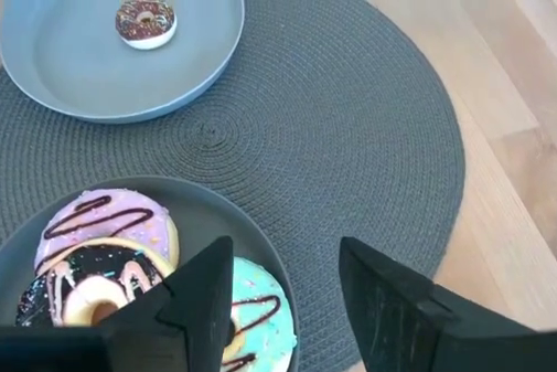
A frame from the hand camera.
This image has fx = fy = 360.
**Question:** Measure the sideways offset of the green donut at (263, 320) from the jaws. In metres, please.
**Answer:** 0.008m to the left, roughly.

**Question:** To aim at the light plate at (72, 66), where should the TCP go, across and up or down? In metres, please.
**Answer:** That's 0.159m to the left and 0.054m up.

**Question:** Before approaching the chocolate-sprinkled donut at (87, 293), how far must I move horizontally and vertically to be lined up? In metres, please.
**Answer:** Needs 0.090m to the left and 0.045m down to point at the chocolate-sprinkled donut at (87, 293).

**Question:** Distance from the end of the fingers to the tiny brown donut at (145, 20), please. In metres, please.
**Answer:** About 0.257m straight-line.

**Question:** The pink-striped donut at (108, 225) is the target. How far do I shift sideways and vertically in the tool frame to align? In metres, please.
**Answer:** In the gripper's frame, pointing the fingers straight at the pink-striped donut at (108, 225) calls for a shift of 0.096m to the left and 0.031m down.

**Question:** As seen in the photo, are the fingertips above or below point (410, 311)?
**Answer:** The fingertips appear above point (410, 311) in the photo.

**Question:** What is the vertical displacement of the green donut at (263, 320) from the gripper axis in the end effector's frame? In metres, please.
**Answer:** That's 0.066m down, gripper frame.

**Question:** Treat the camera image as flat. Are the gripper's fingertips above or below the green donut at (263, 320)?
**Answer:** In the camera image, the gripper's fingertips are above the green donut at (263, 320).

